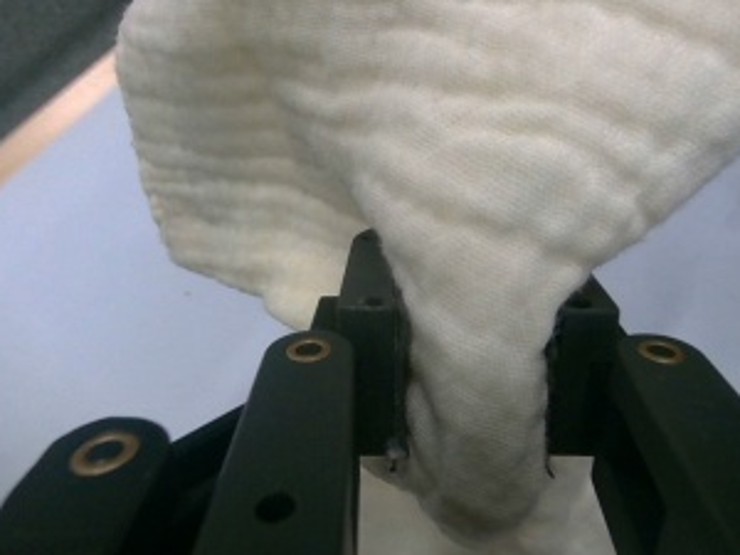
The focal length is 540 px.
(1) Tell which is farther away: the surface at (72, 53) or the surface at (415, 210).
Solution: The surface at (72, 53)
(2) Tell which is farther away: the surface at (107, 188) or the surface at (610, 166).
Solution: The surface at (107, 188)
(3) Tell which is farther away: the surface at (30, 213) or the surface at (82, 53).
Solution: The surface at (82, 53)
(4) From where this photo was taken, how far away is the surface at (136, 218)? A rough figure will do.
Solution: 0.31 m
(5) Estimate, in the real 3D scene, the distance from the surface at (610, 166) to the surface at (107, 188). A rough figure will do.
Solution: 0.30 m
